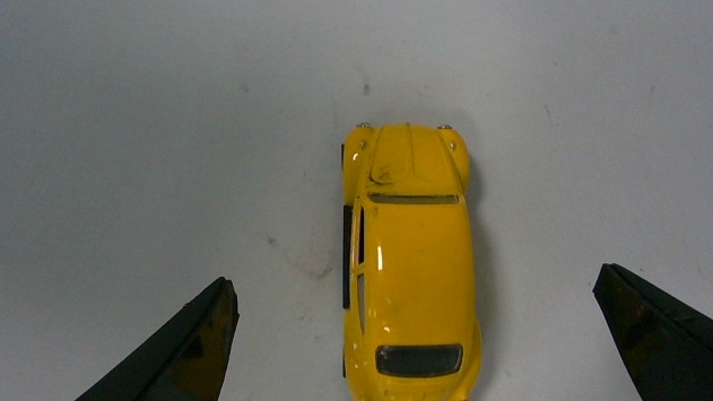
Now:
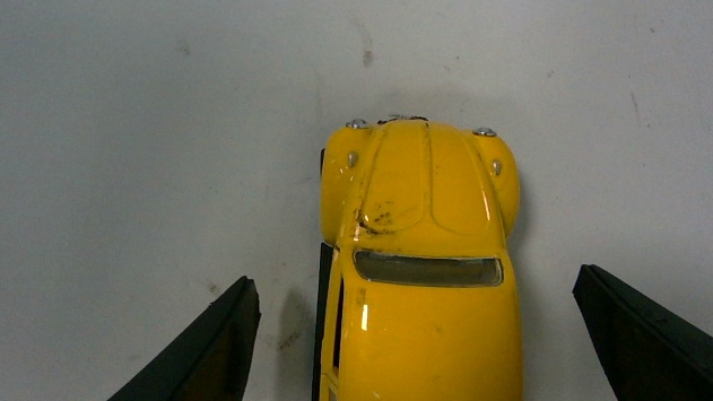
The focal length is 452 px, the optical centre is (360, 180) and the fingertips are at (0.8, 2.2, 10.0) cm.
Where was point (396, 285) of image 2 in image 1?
[394, 204]
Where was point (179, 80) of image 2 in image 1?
[242, 109]
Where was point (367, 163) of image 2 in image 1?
[372, 145]
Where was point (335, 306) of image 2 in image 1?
[358, 226]
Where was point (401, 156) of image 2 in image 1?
[393, 140]
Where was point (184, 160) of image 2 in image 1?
[248, 161]
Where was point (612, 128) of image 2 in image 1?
[533, 127]
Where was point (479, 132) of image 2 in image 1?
[441, 127]
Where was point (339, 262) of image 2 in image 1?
[359, 201]
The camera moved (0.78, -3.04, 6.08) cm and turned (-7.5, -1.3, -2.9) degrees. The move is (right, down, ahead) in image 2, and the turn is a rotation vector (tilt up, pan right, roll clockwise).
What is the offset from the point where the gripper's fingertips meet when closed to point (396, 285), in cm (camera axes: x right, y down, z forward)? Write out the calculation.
Match in image 1: (394, 204)
Lens distortion: small
Corrected for the turn = (394, 204) rotated by (7.5, 1.3, 2.9) degrees = (405, 147)
Parallax in y = 147 − 285 = -138 px
Pixels from centre = 147 − 180 = -33 px
Depth = (focal length × move down − pixels from centre × move ahead) ÷ parallax = (452 × (-3.04) − (-33) × 6.08) ÷ (-138) = (-1374.08 − (-200.64)) ÷ (-138) = -1173.44 ÷ (-138) = 8.5 cm
Right of the camera = (x − centre x) × depth ÷ focal length = (396 − 360) × 8.5 ÷ 452 = 0.7 cm
Down from the camera = (y − centre y) × depth ÷ focal length = (285 − 180) × 8.5 ÷ 452 = 2.0 cm
From the fingertips = (right, down, depth) − fingertips = (0.7, 2.0, 8.5) − (0.8, 2.2, 10.0) = (-0.1, -0.2, -1.5) cm
Is that point where the fingertips would close? maybe
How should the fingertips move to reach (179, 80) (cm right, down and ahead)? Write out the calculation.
Match in image 1: (242, 109)
Lens distortion: small
Corrected for the turn = (242, 109) rotated by (7.5, 1.3, 2.9) degrees = (255, 41)
Parallax in x = 255 − 179 = 76 px
Pixels from centre = 255 − 360 = -105 px
Depth = (focal length × move right − pixels from centre × move ahead) ÷ parallax = (452 × 0.78 − (-105) × 6.08) ÷ 76 = (352.56 − (-638.4)) ÷ 76 = 990.96 ÷ 76 = 13.0 cm
Right of the camera = (x − centre x) × depth ÷ focal length = (179 − 360) × 13.0 ÷ 452 = -5.2 cm
Down from the camera = (y − centre y) × depth ÷ focal length = (80 − 180) × 13.0 ÷ 452 = -2.9 cm
From the fingertips = (right, down, depth) − fingertips = (-5.2, -2.9, 13.0) − (0.8, 2.2, 10.0) = (-6.0, -5.1, 3.0) cm
Is that point where the fingertips would close? no
